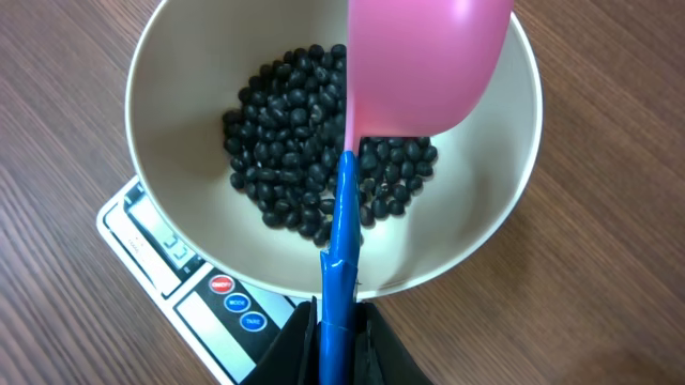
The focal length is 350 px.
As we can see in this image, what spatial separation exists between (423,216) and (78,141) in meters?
0.24

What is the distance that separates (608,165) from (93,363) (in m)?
0.36

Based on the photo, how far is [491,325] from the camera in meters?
0.22

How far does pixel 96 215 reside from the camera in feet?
0.76

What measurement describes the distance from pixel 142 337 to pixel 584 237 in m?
0.29

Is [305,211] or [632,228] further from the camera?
[632,228]

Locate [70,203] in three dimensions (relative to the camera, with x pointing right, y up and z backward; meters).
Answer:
(-0.183, -0.008, -0.235)

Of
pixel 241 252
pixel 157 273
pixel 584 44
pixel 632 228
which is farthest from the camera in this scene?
pixel 584 44

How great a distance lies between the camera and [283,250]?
171 millimetres

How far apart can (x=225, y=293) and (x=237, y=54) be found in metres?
0.14

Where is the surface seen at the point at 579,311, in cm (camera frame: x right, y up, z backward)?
(15.3, -7.6, -21.8)

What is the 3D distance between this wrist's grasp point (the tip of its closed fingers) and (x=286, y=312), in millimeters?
112

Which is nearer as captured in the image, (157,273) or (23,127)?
(157,273)

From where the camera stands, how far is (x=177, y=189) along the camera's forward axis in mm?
146

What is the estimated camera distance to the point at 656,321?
216mm

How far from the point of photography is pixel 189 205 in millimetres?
147

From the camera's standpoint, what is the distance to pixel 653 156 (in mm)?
240

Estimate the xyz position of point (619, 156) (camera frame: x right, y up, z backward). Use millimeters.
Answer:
(196, 25, -240)

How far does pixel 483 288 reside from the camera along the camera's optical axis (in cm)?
22.1

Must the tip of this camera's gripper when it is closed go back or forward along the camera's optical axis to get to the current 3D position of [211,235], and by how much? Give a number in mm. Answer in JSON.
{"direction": "forward", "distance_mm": 49}

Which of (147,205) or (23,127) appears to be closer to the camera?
(147,205)

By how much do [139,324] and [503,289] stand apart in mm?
232

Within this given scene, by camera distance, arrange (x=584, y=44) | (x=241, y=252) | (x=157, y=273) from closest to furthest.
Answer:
(x=241, y=252) → (x=157, y=273) → (x=584, y=44)

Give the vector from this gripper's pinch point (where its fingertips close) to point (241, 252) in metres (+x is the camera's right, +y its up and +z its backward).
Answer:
(-0.041, 0.009, -0.051)

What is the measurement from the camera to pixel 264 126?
0.19 m

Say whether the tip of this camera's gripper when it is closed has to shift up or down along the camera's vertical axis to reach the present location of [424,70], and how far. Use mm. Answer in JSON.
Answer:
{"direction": "up", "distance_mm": 69}

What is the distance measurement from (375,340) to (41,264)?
25.7cm
